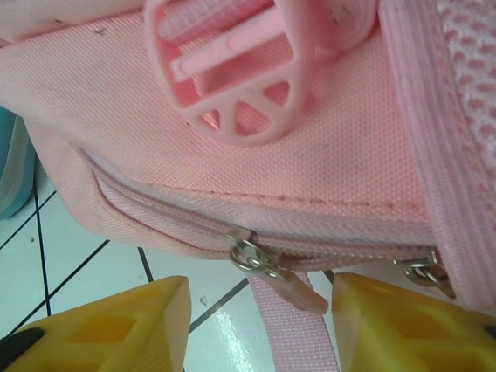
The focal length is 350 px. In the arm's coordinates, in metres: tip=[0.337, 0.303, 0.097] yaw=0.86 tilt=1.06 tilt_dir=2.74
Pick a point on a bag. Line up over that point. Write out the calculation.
Bag: at (237, 171)
Going straight down, the gripper lands at: (348, 319)
Error right in the picture ~ 0.011 m (as if seen from straight overhead; perspective puts the point's pixel left of the landing spot)
Error up in the picture ~ 0.020 m
Picture right, in the arm's axes = (cos(yaw), sin(yaw)) = (cos(0.86), sin(0.86)) = (0.652, 0.758)
Picture up, in the arm's axes = (-sin(yaw), cos(yaw)) = (-0.758, 0.652)
Move = error right * picture right + error up * picture up = 0.011 * (0.652, 0.758) + 0.020 * (-0.758, 0.652) = (-0.008, 0.021) m
New position = tip + move = (0.337, 0.303) + (-0.008, 0.021) = (0.329, 0.324) m
Distance to move = sqrt((-0.008)**2 + 0.021**2) = 0.022 m
Lined up before the move (within 0.02 m)? 0.022 >= 0.02, so no
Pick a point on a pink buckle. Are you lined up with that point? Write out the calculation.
Pink buckle: at (232, 66)
Going straight down, the gripper lands at: (348, 319)
Error right in the picture ~ 0.020 m (as if seen from straight overhead; perspective puts the point's pixel left of the landing spot)
Error up in the picture ~ 0.034 m
Picture right, in the arm's axes = (cos(yaw), sin(yaw)) = (cos(0.86), sin(0.86)) = (0.652, 0.758)
Picture up, in the arm's axes = (-sin(yaw), cos(yaw)) = (-0.758, 0.652)
Move = error right * picture right + error up * picture up = 0.020 * (0.652, 0.758) + 0.034 * (-0.758, 0.652) = (-0.013, 0.037) m
New position = tip + move = (0.337, 0.303) + (-0.013, 0.037) = (0.324, 0.340) m
Distance to move = sqrt((-0.013)**2 + 0.037**2) = 0.039 m
Lined up (within 0.02 m)? 0.039 >= 0.02, so no
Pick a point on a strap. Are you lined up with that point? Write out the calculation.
Strap: at (293, 337)
Going straight down, the gripper lands at: (348, 319)
Error right in the picture ~ -0.024 m
Error up in the picture ~ -0.007 m
Picture right, in the arm's axes = (cos(yaw), sin(yaw)) = (cos(0.86), sin(0.86)) = (0.652, 0.758)
Picture up, in the arm's axes = (-sin(yaw), cos(yaw)) = (-0.758, 0.652)
Move = error right * picture right + error up * picture up = -0.024 * (0.652, 0.758) + (-0.007) * (-0.758, 0.652) = (-0.010, -0.023) m
New position = tip + move = (0.337, 0.303) + (-0.010, -0.023) = (0.327, 0.280) m
Distance to move = sqrt((-0.010)**2 + (-0.023)**2) = 0.025 m
Lined up (within 0.02 m)? 0.025 >= 0.02, so no
